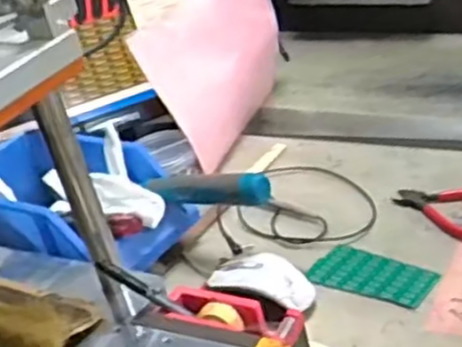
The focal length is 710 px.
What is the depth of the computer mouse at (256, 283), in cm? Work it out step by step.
Edge pixels: (214, 270), (316, 299)
Actual span ~ 10.9 cm
Apparent span = sqrt((316 - 214)**2 + (299 - 270)**2) = 106 px
Distance = focal length * actual span / apparent span = 710 * 10.9 / 106 = 73.0 cm
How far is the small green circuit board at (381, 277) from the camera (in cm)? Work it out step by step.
Edge pixels: (316, 261), (431, 291)
Actual span ~ 12.4 cm
Apparent span = sqrt((431 - 316)**2 + (291 - 261)**2) = 119 px
Distance = focal length * actual span / apparent span = 710 * 12.4 / 119 = 74.0 cm
